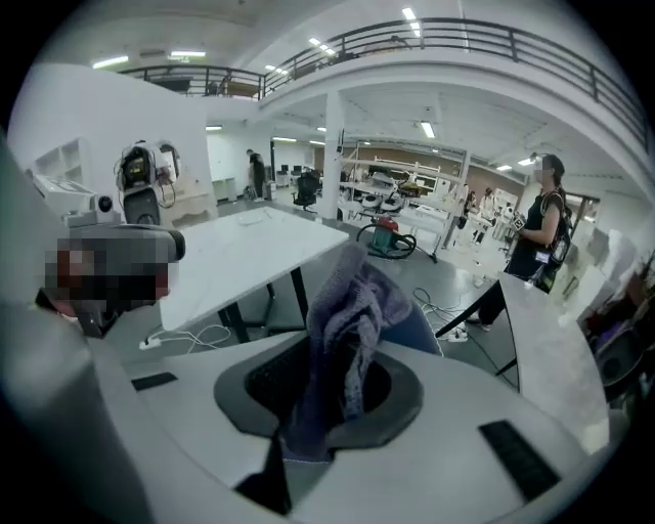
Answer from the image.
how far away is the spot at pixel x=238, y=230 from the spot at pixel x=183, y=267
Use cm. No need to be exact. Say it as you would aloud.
Thirty-one centimetres
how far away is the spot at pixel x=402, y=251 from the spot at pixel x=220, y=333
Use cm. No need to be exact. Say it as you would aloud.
Two hundred thirty-one centimetres
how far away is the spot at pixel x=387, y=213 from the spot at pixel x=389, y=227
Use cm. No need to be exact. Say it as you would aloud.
Sixty-eight centimetres
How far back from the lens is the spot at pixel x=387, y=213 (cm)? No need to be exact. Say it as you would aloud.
Two hundred forty centimetres
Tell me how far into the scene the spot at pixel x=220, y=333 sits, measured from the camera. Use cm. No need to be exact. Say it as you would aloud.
Ninety-six centimetres
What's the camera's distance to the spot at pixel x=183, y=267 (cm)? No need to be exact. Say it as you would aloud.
Forty-two centimetres
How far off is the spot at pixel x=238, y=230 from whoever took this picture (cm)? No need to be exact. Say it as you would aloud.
Sixty-seven centimetres
